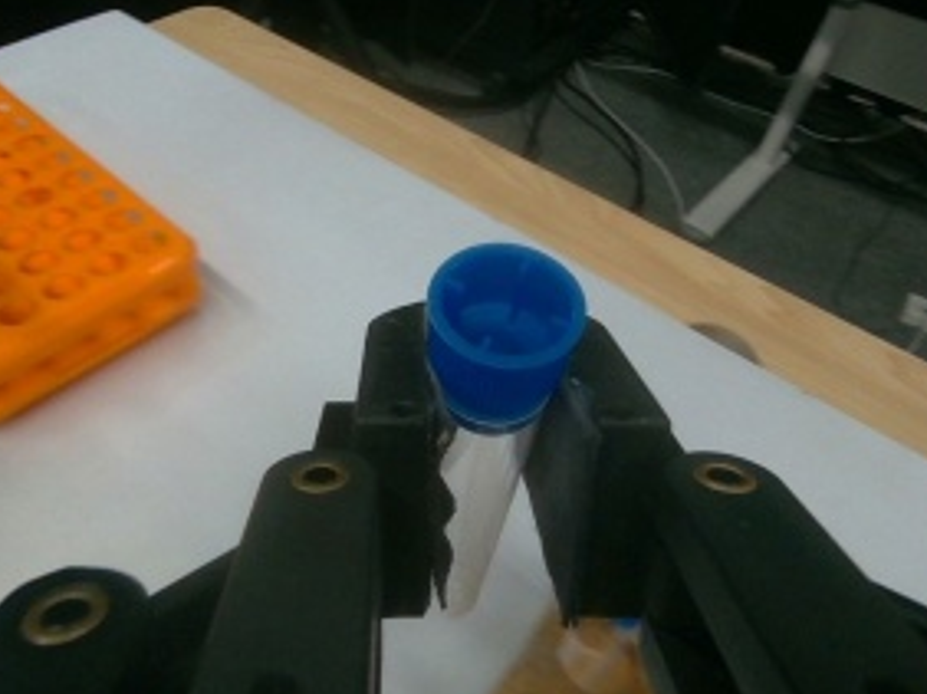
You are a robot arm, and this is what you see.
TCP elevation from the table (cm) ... 19.6
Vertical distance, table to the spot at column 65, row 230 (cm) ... 4.7
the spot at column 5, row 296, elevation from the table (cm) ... 4.7
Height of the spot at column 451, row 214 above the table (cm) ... 0.0
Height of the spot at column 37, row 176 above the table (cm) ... 4.7
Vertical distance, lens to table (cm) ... 28.3
